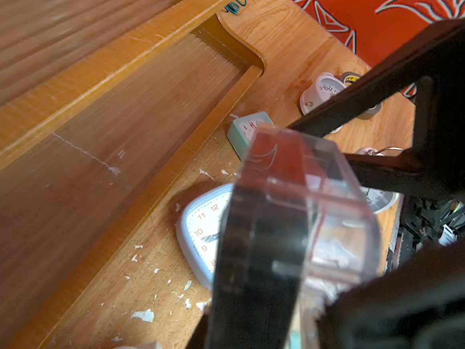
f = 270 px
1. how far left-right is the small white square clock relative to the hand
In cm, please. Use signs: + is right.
-2.4
